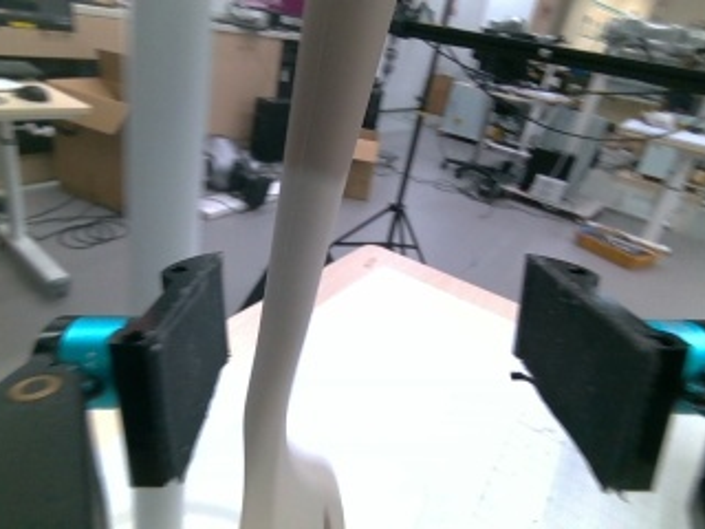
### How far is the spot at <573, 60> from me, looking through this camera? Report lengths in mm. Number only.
1090

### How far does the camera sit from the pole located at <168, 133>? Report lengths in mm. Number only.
110

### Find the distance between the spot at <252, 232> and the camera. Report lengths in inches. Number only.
88.4

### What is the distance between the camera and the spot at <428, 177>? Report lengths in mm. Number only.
3753

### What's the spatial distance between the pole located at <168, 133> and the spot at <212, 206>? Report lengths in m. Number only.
2.330

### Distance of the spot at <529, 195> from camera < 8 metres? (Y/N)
Y

